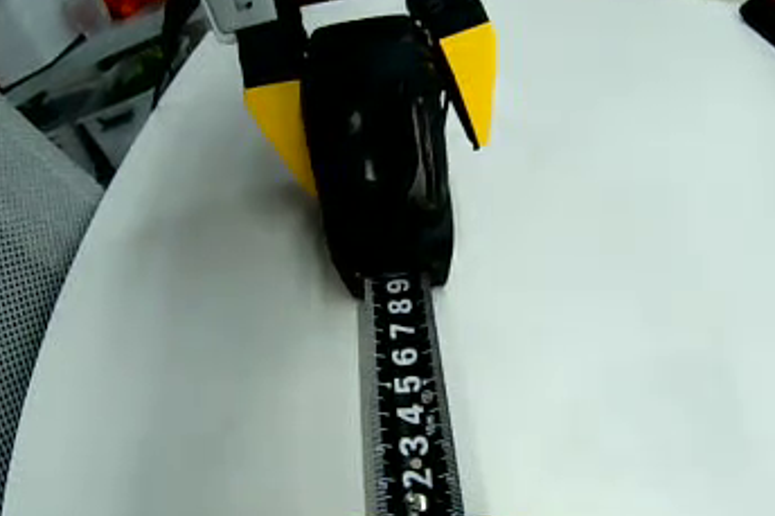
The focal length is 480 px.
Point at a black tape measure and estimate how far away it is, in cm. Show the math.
Location: (411, 436)
Endpoints: (369, 424), (447, 412)
Apparent span = √((447 - 369)² + (424 - 412)²) = 79 px
Actual span ≈ 2.3 cm
Depth = focal length · actual span / apparent span = 480 · 2.3 / 79 = 14.0 cm
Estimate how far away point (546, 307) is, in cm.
17.3
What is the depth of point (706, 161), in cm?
22.0
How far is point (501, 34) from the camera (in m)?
0.33
